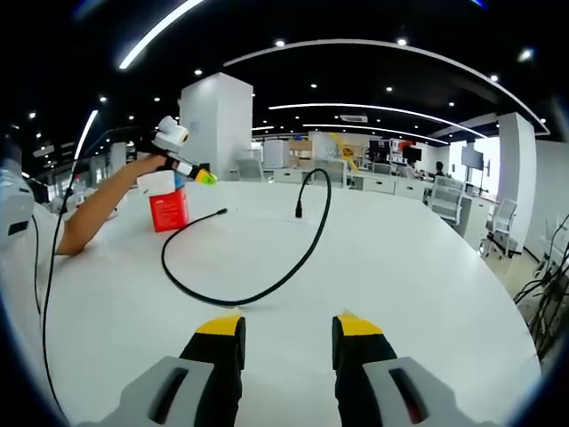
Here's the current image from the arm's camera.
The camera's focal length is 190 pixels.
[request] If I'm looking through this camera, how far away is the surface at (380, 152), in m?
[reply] 4.08
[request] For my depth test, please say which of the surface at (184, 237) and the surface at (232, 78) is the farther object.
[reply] surface at (232, 78)
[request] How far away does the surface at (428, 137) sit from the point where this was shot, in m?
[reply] 4.86
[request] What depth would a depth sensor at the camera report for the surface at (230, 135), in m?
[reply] 2.81
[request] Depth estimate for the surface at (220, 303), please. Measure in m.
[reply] 0.19
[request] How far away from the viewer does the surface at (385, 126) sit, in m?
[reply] 5.29
